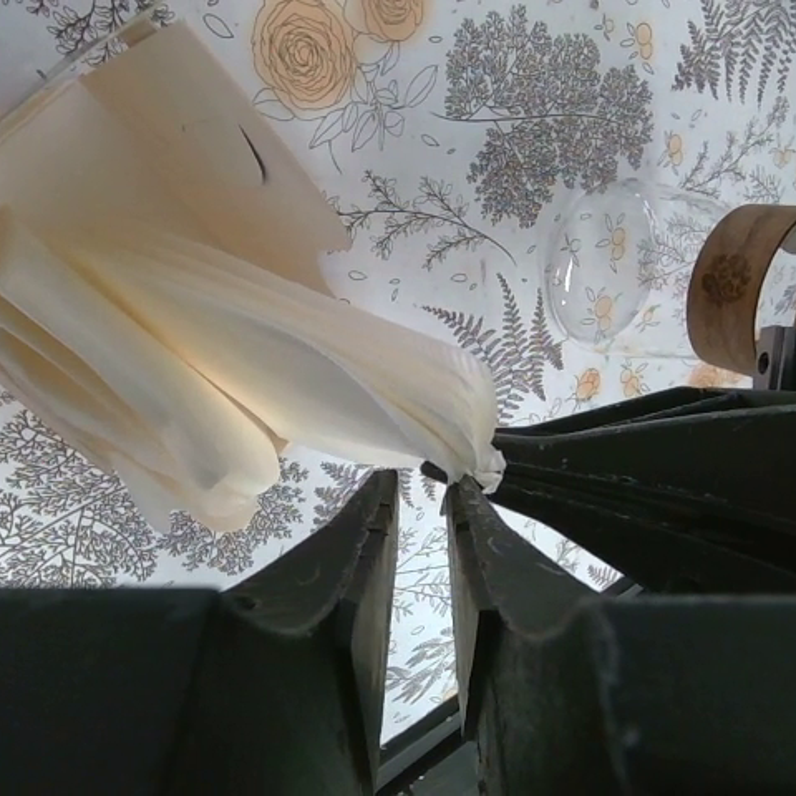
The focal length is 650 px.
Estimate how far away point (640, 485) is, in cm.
13.0
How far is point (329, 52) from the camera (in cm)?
23.0
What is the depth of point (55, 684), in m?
0.03
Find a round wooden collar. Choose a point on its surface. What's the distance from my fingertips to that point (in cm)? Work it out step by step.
Where the fingertips would meet: at (420, 488), depth ~ 14.9 cm
Round wooden collar: at (737, 252), depth ~ 25.0 cm
Ahead = object depth - fingertip depth = 25.0 - 14.9 = 10.1 cm
Right of the fingertips ~ 12.2 cm
Down from the fingertips ~ -7.8 cm
Straight-line distance = sqrt(ahead**2 + right**2 + down**2) = sqrt(10.1**2 + 12.2**2 + (-7.8)**2) = 17.7 cm
